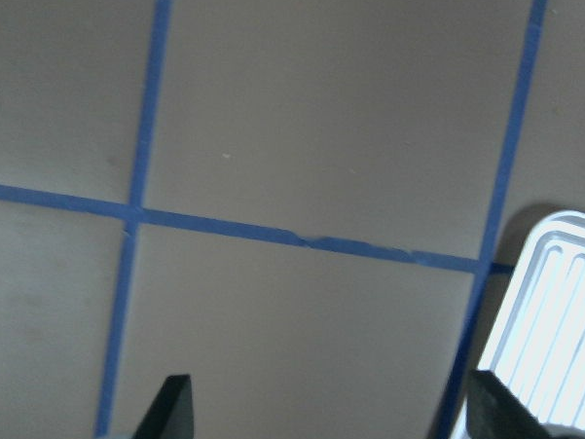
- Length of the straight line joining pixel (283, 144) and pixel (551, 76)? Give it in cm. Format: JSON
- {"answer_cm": 18.0}
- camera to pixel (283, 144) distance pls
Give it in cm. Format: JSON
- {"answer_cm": 29.0}
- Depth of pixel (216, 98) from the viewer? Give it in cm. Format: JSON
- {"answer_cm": 28.4}
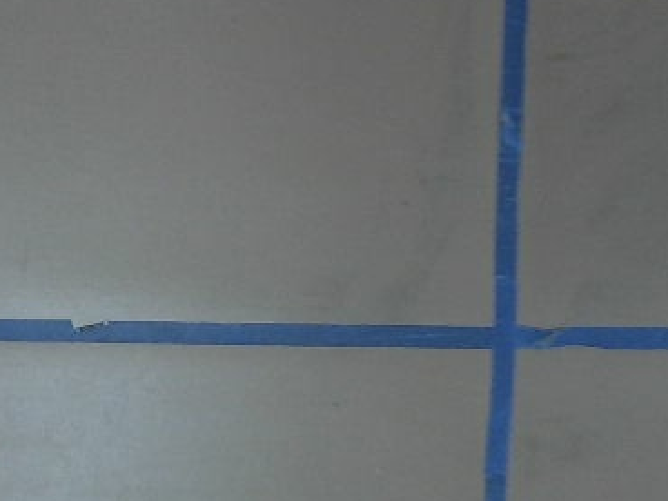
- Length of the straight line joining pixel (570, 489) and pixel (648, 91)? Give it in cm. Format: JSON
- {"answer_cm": 17.7}
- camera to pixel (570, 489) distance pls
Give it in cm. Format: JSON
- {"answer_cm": 38.0}
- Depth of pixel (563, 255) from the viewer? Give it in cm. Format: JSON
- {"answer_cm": 37.0}
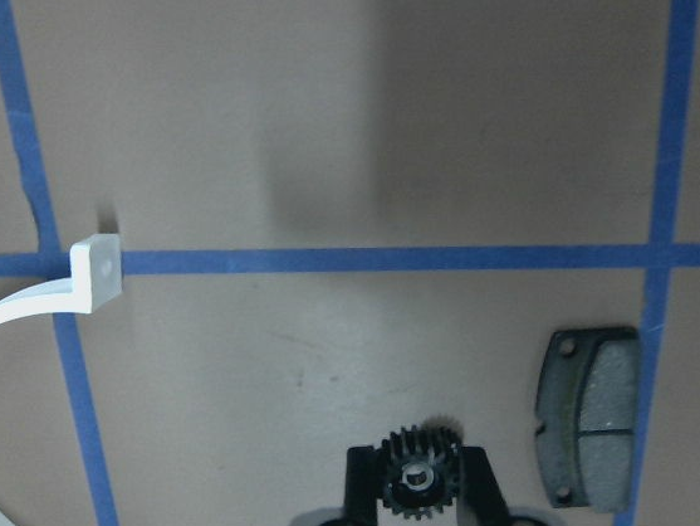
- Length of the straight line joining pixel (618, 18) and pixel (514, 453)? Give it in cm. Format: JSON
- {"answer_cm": 18.2}
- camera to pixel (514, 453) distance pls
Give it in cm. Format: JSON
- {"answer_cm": 25.9}
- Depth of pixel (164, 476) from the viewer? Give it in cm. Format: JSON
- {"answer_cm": 26.8}
